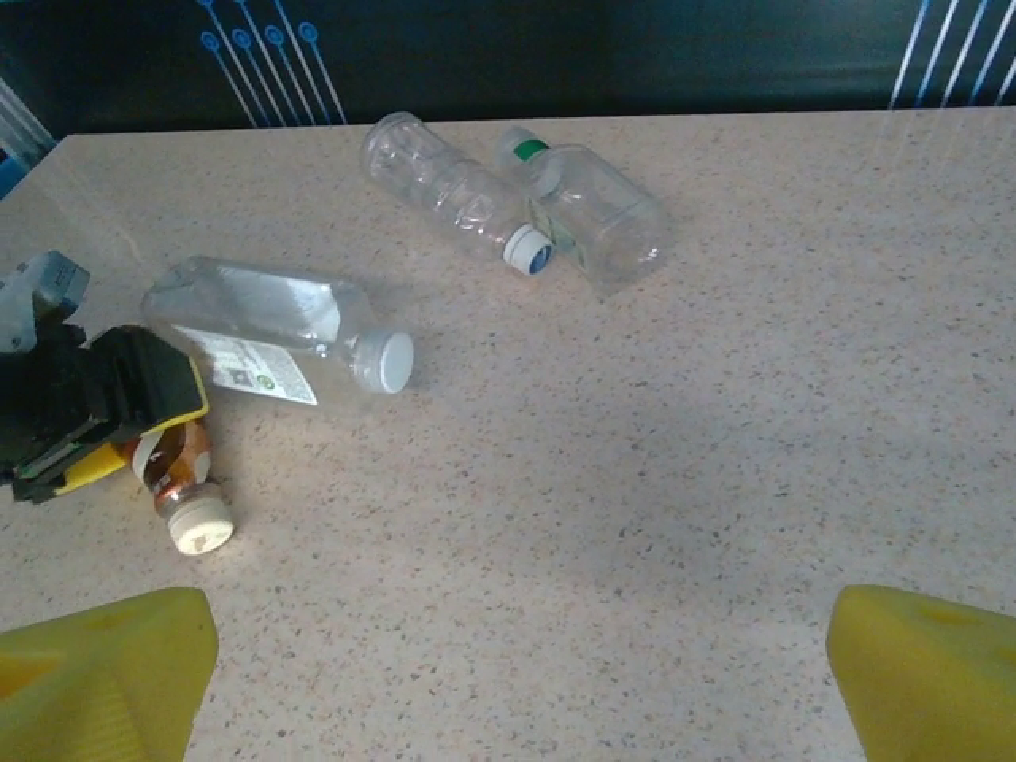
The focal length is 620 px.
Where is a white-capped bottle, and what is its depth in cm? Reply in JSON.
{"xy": [407, 159], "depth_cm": 44.8}
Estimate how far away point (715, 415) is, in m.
0.360
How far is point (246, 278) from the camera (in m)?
0.383
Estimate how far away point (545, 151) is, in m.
0.444
